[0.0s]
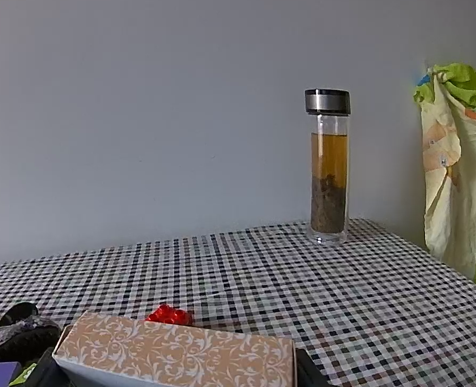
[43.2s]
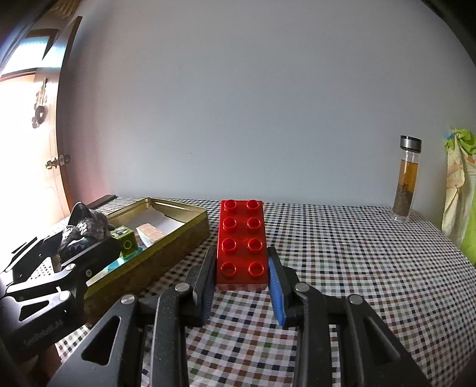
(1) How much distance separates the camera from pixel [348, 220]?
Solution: roughly 35.7 cm
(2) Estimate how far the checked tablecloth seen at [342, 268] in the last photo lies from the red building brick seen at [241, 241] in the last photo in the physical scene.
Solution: roughly 19.1 cm
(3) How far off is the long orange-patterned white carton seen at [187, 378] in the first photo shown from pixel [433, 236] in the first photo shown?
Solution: roughly 52.5 cm
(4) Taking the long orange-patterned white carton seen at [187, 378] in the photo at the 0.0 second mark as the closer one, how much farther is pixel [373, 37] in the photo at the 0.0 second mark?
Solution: roughly 40.3 cm
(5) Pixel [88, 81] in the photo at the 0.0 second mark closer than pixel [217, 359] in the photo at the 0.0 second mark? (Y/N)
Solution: N
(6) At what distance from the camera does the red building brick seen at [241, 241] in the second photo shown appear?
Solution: roughly 11.4 cm
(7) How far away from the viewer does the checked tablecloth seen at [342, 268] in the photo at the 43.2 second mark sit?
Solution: roughly 22.1 cm
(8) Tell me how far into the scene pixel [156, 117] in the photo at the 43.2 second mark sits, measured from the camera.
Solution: roughly 45.2 cm
